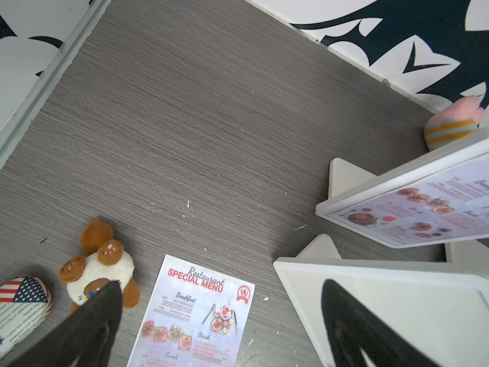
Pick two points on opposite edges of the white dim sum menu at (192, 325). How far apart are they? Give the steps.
Real span ~ 13.5 cm
Opposite edges: (146, 310), (240, 342)
Span in the image = sqrt((240 - 146)**2 + (342 - 310)**2) = 99 px
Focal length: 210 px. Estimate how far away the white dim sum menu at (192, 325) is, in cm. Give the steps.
Distance from the camera = focal length * real span / span in the image = 210 * 13.5 / 99 = 28.6 cm
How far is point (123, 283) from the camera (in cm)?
24.2
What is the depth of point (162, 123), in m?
0.32
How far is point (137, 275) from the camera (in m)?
0.28
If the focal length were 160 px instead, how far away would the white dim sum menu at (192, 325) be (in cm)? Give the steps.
Distance from the camera = focal length * real span / span in the image = 160 * 13.5 / 99 = 21.8 cm
